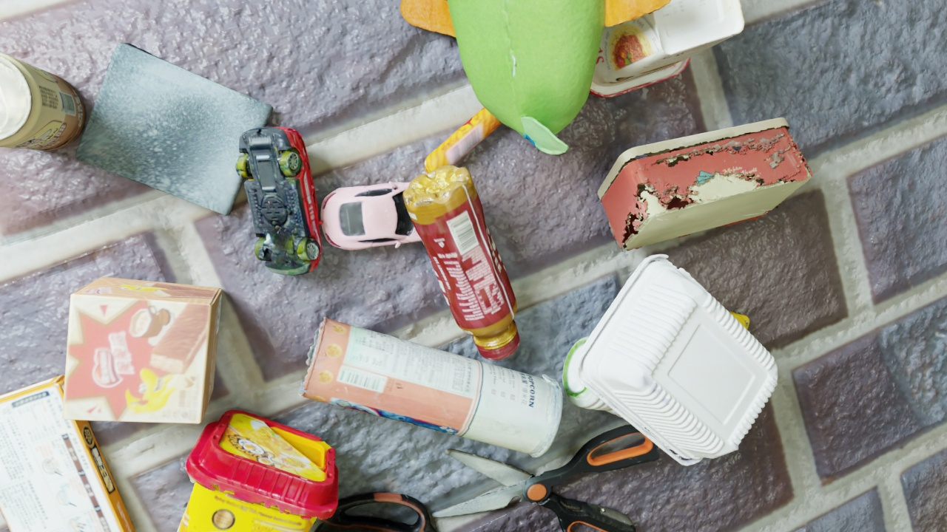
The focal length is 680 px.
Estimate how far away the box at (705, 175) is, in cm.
60.7
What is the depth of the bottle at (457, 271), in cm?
57.2
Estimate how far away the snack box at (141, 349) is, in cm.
51.9
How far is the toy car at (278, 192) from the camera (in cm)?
54.1
